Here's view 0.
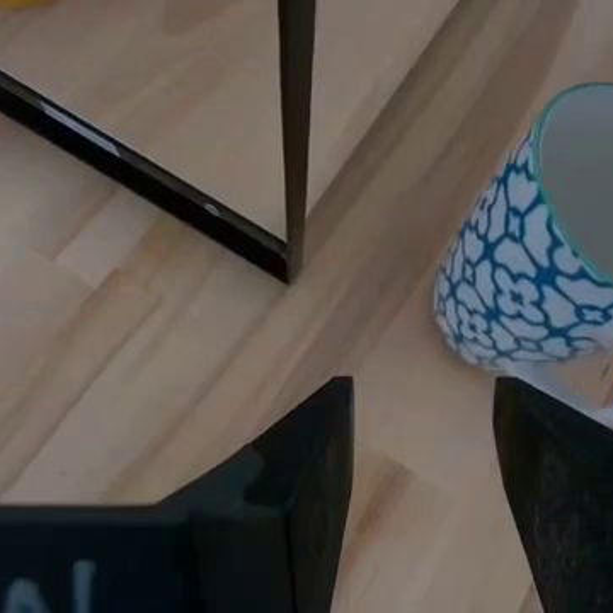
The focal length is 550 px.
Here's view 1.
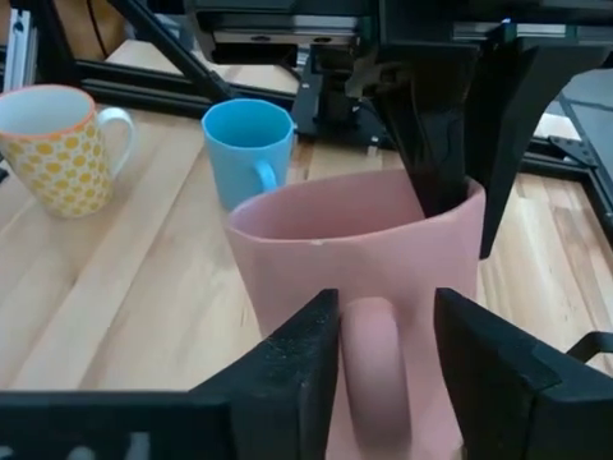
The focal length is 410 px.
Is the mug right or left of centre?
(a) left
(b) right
a
